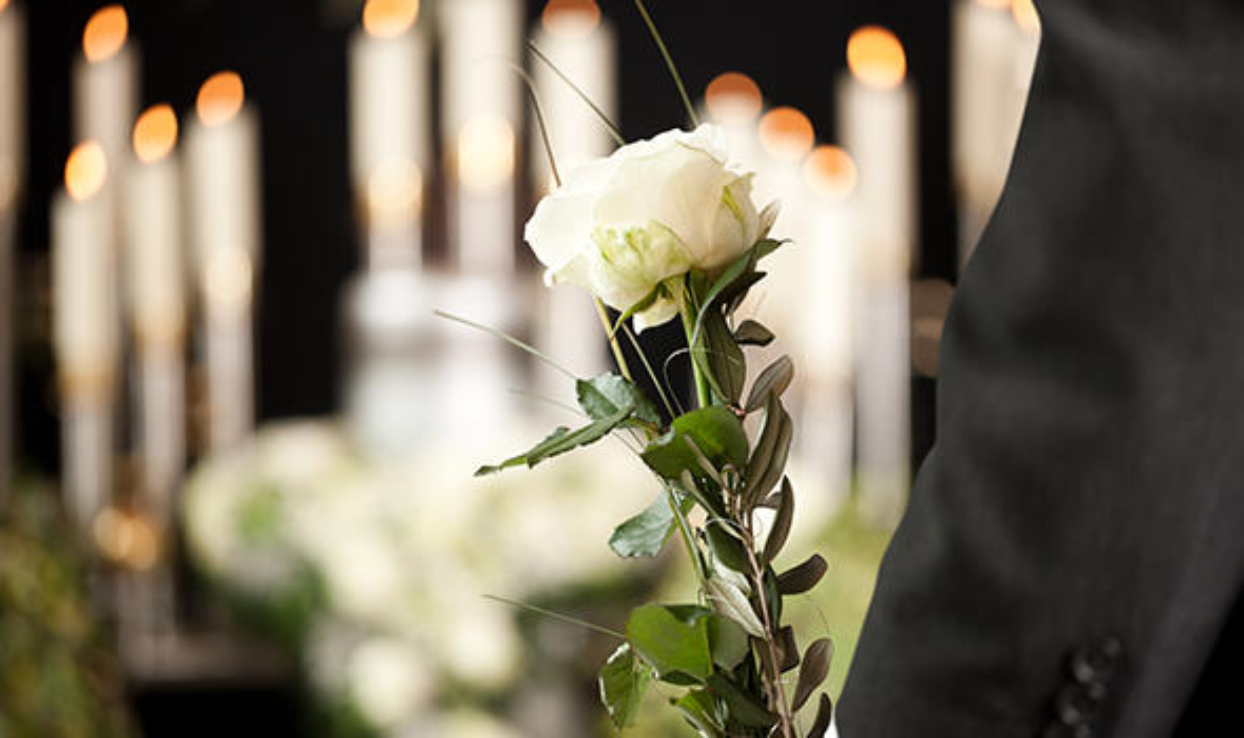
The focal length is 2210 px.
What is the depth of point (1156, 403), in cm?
67.3
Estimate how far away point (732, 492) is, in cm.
74.4
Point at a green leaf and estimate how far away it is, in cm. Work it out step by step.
Position in the image: (561, 441)
Opposite edges: (475, 475), (633, 410)
Size in the image = √((633 - 475)² + (475 - 410)²) = 171 px
Physical size ≈ 5.7 cm
Depth = focal length · physical size / size in the image = 2210 · 5.7 / 171 = 73.7 cm
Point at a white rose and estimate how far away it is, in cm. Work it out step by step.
Position in the image: (648, 220)
Opposite edges: (536, 256), (751, 186)
Size in the image = √((751 - 536)² + (256 - 186)²) = 226 px
Physical size ≈ 7.6 cm
Depth = focal length · physical size / size in the image = 2210 · 7.6 / 226 = 74.3 cm
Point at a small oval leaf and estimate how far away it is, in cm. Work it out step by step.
Position in the image: (812, 671)
Opposite edges: (795, 709), (827, 639)
Size in the image = √((827 - 795)² + (709 - 639)²) = 77 px
Physical size ≈ 2.6 cm
Depth = focal length · physical size / size in the image = 2210 · 2.6 / 77 = 74.6 cm
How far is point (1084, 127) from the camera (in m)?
0.674
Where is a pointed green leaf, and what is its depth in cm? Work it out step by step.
Position in the image: (705, 437)
Opposite edges: (644, 460), (741, 429)
Size in the image = √((741 - 644)² + (460 - 429)²) = 102 px
Physical size ≈ 3.3 cm
Depth = focal length · physical size / size in the image = 2210 · 3.3 / 102 = 71.5 cm
